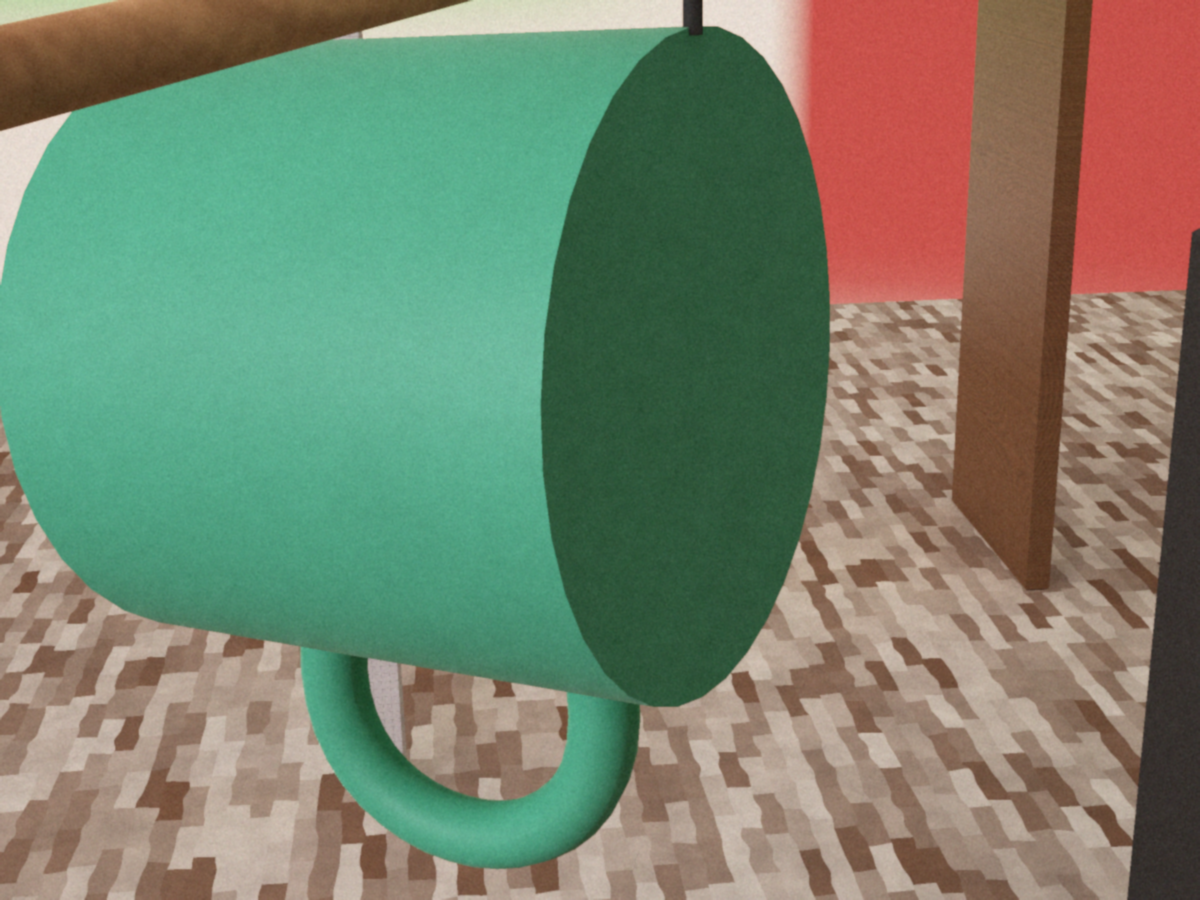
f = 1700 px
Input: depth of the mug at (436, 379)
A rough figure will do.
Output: 7 inches
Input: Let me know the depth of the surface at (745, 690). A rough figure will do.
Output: 90 inches
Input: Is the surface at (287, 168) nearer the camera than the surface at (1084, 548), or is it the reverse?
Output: the surface at (287, 168)
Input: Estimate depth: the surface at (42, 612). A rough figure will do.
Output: 101 inches
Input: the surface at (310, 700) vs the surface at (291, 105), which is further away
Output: the surface at (310, 700)
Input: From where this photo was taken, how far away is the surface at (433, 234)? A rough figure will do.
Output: 7 inches
